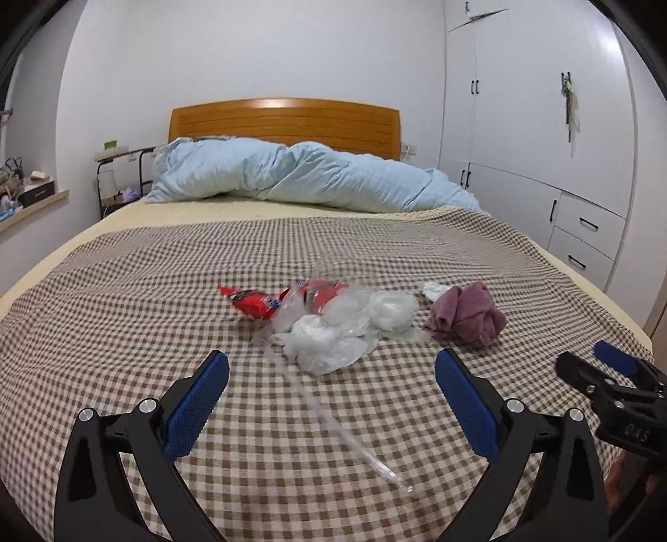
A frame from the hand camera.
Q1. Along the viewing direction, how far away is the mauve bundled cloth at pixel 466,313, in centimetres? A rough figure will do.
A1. 28 centimetres

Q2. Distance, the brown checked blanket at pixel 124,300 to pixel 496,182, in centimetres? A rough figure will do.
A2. 187 centimetres

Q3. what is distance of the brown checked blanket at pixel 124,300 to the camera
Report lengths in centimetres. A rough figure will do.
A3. 31 centimetres

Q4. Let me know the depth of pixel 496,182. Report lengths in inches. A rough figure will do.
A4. 53 inches

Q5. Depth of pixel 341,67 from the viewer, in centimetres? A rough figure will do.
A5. 145 centimetres

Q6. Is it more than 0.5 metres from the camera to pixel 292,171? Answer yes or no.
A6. yes

